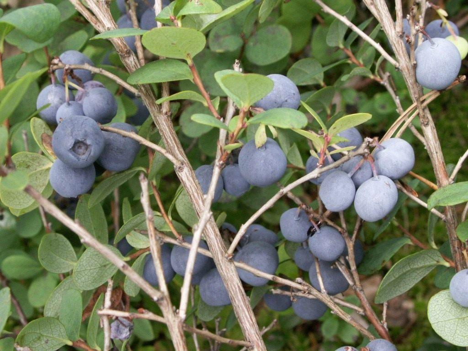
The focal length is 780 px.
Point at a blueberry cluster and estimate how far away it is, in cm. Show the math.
Pixel: (82, 130)
Edges: (71, 50), (91, 187)
Size in pixels = √((91 − 71)² + (187 − 50)²) = 138 px
Physical size ≈ 2.6 cm
Distance from the camera = focal length × physical size / size in pixels = 780 × 2.6 / 138 = 14.7 cm
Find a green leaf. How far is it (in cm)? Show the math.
Pixel: (408, 273)
Edges: (375, 297), (438, 252)
Size in pixels = √((438 − 375)² + (297 − 252)²) = 77 px
Physical size ≈ 1.5 cm
Distance from the camera = focal length × physical size / size in pixels = 780 × 1.5 / 77 = 15.2 cm
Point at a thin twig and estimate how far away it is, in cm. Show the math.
Pixel: (162, 320)
Edges: (99, 311), (249, 344)
Size in pixels = √((249 − 99)² + (344 − 311)²) = 154 px
Physical size ≈ 2.4 cm
Distance from the camera = focal length × physical size / size in pixels = 780 × 2.4 / 154 = 12.2 cm
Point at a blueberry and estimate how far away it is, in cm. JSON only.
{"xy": [78, 141], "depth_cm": 13.6}
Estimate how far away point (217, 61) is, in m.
0.18
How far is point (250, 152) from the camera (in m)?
0.13
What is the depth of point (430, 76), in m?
0.14
